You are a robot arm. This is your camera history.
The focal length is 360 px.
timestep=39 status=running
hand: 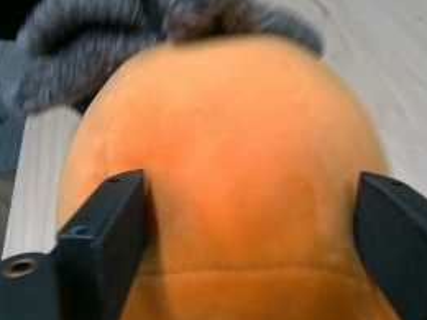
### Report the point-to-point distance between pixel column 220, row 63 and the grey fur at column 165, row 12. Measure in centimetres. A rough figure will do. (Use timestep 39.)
3 cm

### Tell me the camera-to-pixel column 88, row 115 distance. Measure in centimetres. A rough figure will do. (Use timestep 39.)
12 cm

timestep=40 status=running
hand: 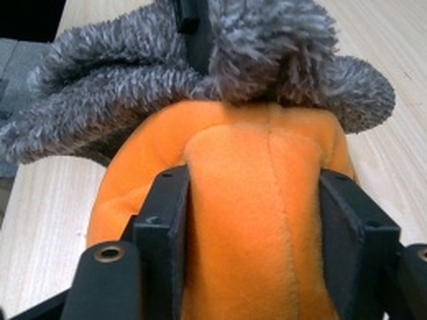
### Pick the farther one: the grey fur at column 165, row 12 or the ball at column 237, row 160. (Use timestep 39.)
the grey fur

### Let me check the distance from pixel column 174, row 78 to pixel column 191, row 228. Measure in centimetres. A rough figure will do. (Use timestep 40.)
5 cm

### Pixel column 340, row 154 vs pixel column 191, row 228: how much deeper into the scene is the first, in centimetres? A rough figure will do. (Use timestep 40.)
4 cm

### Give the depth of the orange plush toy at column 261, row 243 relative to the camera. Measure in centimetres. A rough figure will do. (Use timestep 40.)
8 cm

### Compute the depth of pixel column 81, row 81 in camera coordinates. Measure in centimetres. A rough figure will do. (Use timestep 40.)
13 cm

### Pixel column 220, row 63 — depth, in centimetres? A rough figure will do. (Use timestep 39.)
12 cm

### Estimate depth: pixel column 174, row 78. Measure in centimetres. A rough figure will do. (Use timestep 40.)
12 cm

